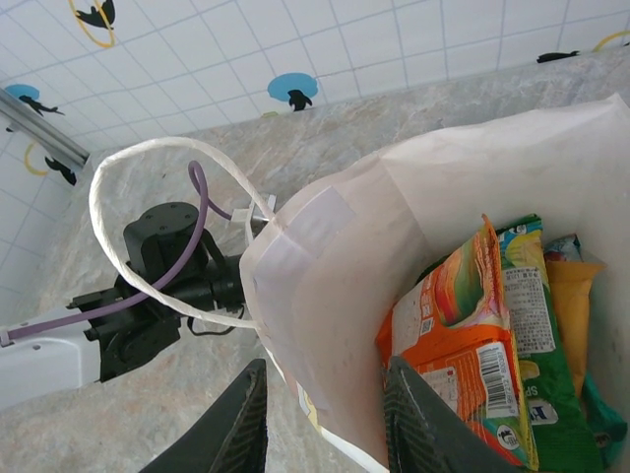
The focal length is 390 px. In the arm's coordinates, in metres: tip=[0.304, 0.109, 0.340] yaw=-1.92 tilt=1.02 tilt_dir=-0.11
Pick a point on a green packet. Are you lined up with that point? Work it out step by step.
Green packet: pixel (563, 436)
Where the gripper would land if lowered vertically: (453, 437)
Gap right in the picture ~ 0.071 m
Gap up in the picture ~ -0.007 m
Picture right, in the arm's axes = (cos(yaw), sin(yaw)) = (cos(-1.92), sin(-1.92)) = (-0.342, -0.940)
Picture up, in the arm's axes = (-sin(yaw), cos(yaw)) = (0.940, -0.342)
Move = gap right * picture right + gap up * picture up = 0.071 * (-0.342, -0.940) + (-0.007) * (0.940, -0.342) = (-0.031, -0.064) m
Target = tip + move = (0.304, 0.109) + (-0.031, -0.064) = (0.273, 0.045) m
Distance to move = sqrt((-0.031)**2 + (-0.064)**2) = 0.071 m
Lined up (within 0.02 m)? 0.071 >= 0.02, so no
